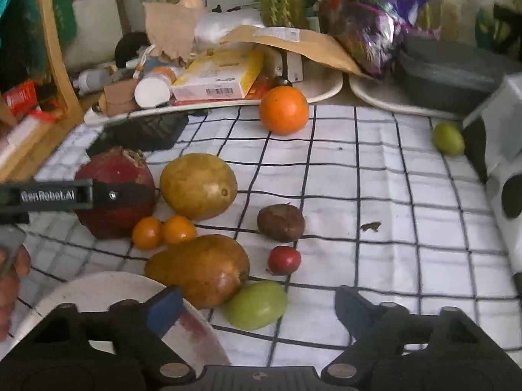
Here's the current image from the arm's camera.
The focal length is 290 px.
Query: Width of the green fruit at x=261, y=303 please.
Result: Maybe 2.7 cm.
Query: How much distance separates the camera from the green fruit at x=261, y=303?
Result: The green fruit at x=261, y=303 sits about 16.3 cm away.
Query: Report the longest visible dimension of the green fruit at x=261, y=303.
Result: I make the green fruit at x=261, y=303 about 3.9 cm.
